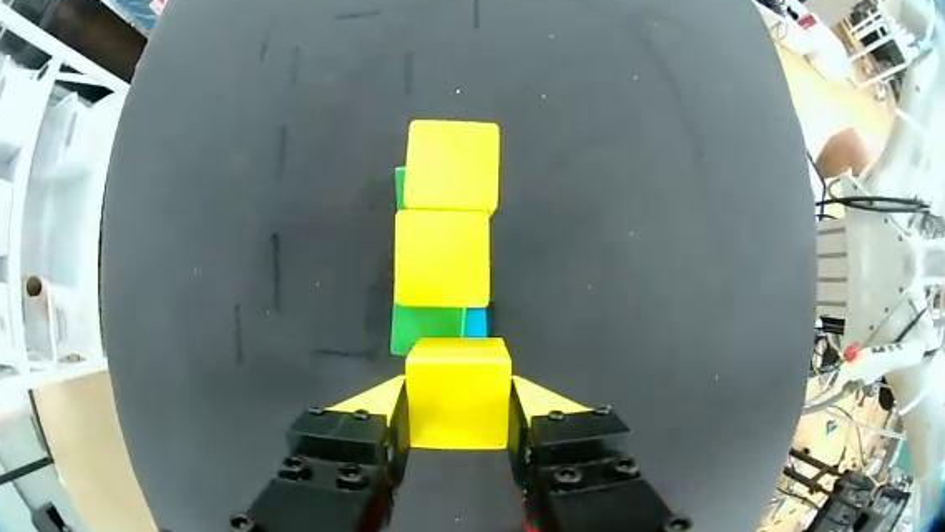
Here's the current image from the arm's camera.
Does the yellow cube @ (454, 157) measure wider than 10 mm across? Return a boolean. True
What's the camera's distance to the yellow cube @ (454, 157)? The camera is 11.3 cm from the yellow cube @ (454, 157).
